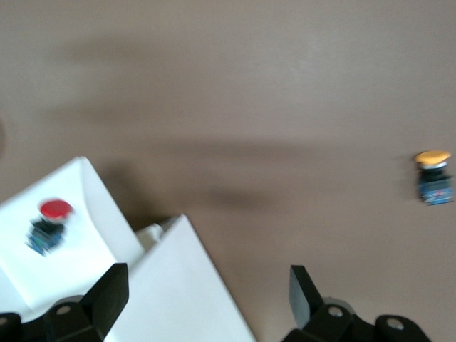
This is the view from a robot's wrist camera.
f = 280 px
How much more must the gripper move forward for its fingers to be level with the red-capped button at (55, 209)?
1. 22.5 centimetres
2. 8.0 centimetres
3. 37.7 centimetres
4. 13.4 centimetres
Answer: 1.
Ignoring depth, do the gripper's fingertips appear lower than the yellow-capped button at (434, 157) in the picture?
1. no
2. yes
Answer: 2.
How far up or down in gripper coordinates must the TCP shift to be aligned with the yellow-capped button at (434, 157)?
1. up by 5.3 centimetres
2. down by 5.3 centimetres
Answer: 1.
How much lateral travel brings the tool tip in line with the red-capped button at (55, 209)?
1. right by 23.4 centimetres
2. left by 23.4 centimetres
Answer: 2.
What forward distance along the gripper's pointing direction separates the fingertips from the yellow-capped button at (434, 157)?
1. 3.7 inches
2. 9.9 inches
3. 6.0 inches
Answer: 2.
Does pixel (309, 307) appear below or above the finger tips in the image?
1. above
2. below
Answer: 2.
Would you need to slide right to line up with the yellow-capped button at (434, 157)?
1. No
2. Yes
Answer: 2.
